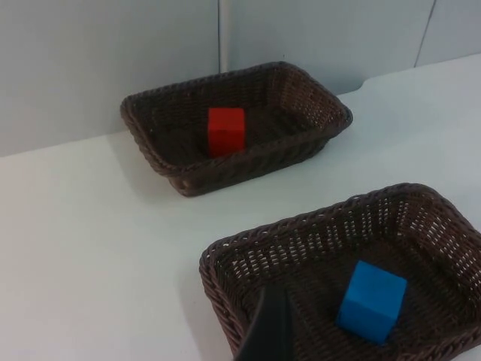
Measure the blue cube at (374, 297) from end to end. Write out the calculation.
Physical size ≈ 6.7 cm
Opposite edges: (359, 335), (385, 271)
Apparent size = √((385 - 359)² + (335 - 271)²) = 69 px
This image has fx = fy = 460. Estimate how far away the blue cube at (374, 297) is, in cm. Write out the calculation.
Depth = focal length × physical size / apparent size = 460 × 6.7 / 69 = 44.7 cm
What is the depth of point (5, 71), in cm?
58.1
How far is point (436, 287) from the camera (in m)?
0.504
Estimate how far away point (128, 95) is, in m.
0.673
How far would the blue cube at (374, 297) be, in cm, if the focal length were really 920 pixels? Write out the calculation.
Depth = focal length × physical size / apparent size = 920 × 6.7 / 69 = 89.3 cm
